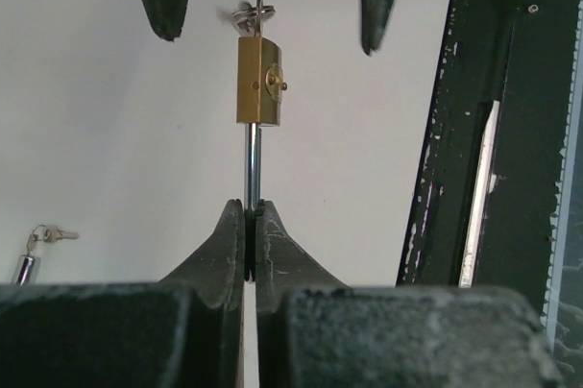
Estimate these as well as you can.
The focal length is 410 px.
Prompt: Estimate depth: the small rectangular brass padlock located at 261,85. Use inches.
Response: 4.9 inches.

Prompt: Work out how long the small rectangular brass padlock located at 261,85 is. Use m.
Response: 0.026 meters.

